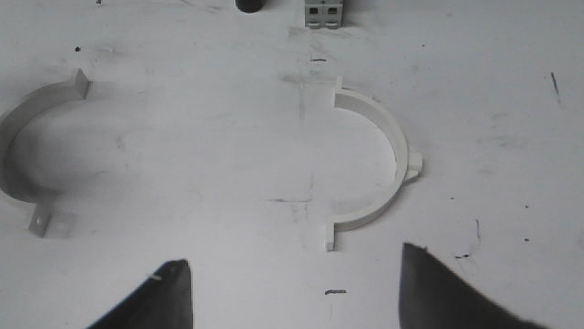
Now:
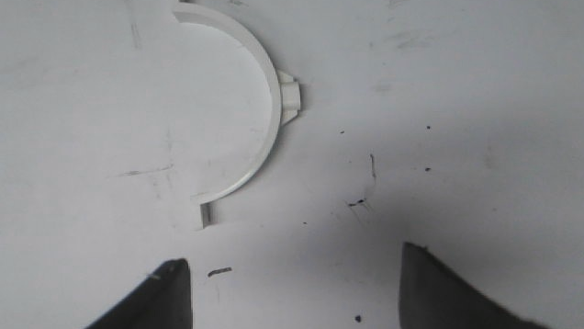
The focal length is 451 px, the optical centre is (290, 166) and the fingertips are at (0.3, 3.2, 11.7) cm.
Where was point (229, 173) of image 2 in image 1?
[354, 211]
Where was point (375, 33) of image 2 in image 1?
[481, 134]
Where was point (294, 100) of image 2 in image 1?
[417, 163]
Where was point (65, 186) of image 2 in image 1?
[226, 201]
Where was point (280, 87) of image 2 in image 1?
[408, 153]
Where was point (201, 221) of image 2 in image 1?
[326, 245]
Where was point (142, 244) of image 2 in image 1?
[275, 256]
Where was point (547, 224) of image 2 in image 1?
out of view
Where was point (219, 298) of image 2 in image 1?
[332, 313]
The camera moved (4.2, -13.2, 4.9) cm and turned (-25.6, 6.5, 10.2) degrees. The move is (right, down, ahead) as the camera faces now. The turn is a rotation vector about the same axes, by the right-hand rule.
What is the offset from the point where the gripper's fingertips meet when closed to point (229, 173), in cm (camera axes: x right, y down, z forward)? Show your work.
Match in image 1: (354, 211)
Lens distortion: small
Corrected for the turn = (354, 211) rotated by (25.6, -6.5, -10.2) degrees = (293, -4)
Disparity in y = -4 - 173 = -177 px
Pixels from centre = -4 - 166 = -170 px
Depth = (focal length · move down - pixels from centre · move ahead) / disparity = (451 · (-13.2) - (-170) · 4.9) / (-177) = (-5953.2 - (-833)) / (-177) = -5120.2 / (-177) = 28.9 cm
Right of the camera = (x - centre x) · depth / focal length = (229 - 290) · 28.9 / 451 = -3.9 cm
Down from the camera = (y - centre y) · depth / focal length = (173 - 166) · 28.9 / 451 = 0.4 cm
From the fingertips = (right, down, depth) - fingertips = (-3.9, 0.4, 28.9) - (0.3, 3.2, 11.7) = (-4.2, -2.8, 17.2) cm
Between the fingers? no
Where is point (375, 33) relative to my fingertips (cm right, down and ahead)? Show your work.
Match in image 1: (481, 134)
Lens distortion: small
Corrected for the turn = (481, 134) rotated by (25.6, -6.5, -10.2) degrees = (419, -119)
Disparity in y = -119 - 33 = -152 px
Pixels from centre = -119 - 166 = -285 px
Depth = (focal length · move down - pixels from centre · move ahead) / disparity = (451 · (-13.2) - (-285) · 4.9) / (-152) = (-5953.2 - (-1396.5)) / (-152) = -4556.7 / (-152) = 30.0 cm
Right of the camera = (x - centre x) · depth / focal length = (375 - 290) · 30.0 / 451 = 5.7 cm
Down from the camera = (y - centre y) · depth / focal length = (33 - 166) · 30.0 / 451 = -8.8 cm
From the fingertips = (right, down, depth) - fingertips = (5.7, -8.8, 30.0) - (0.3, 3.2, 11.7) = (5.4, -12.0, 18.3) cm
Between the fingers? no
